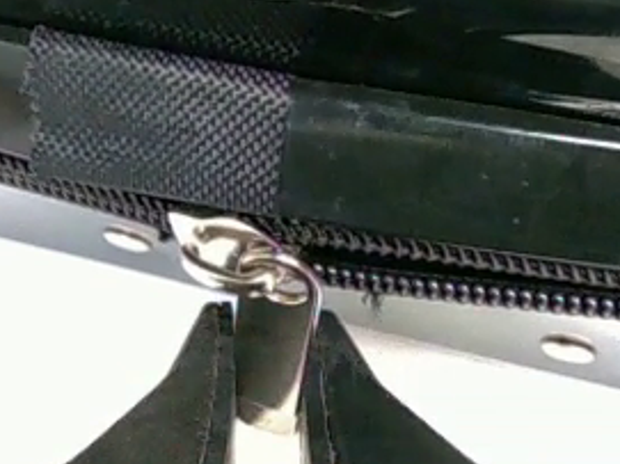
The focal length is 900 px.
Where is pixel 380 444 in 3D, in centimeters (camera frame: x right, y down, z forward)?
(0.7, 2.1, 9.0)

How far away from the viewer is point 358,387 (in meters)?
0.108

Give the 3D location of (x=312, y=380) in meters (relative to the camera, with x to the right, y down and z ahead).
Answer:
(0.000, 0.018, 0.113)

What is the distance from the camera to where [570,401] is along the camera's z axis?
21.3cm

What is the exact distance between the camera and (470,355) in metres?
0.219

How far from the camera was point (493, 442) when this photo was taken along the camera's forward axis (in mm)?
212

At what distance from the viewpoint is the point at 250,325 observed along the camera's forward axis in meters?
0.125

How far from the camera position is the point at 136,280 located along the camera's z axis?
0.236 m

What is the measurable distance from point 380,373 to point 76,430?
77 millimetres

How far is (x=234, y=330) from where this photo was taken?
13.0 centimetres

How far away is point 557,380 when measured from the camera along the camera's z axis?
215mm

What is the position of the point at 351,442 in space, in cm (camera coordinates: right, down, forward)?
(0.4, 2.1, 9.1)

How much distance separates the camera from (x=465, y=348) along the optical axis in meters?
0.217
